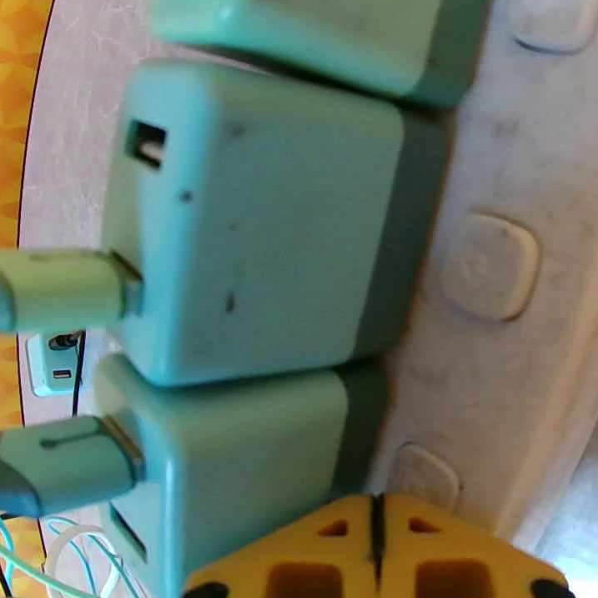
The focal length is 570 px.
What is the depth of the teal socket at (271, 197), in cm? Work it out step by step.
Real size ~ 3.8 cm
Edges: (237, 377), (294, 80)
Size in the image = sqrt((294 - 237)**2 + (377 - 80)**2) = 302 px
Depth = focal length * real size / size in the image = 570 * 3.8 / 302 = 7.2 cm
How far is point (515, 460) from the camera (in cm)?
7.8
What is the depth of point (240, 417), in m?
0.069
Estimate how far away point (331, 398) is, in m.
0.080
